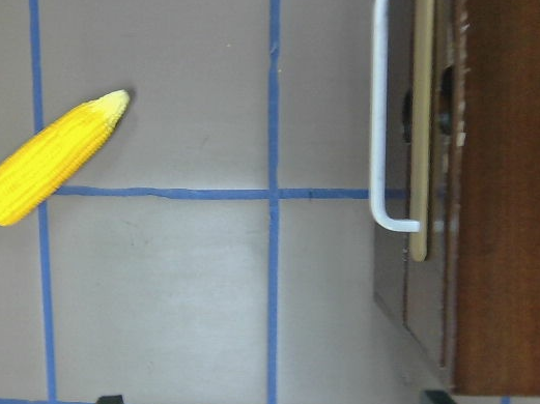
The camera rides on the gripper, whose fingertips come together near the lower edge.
1. Determine how far the end effector tips are from the white handle at pixel 379,105. Round it.
~0.23 meters
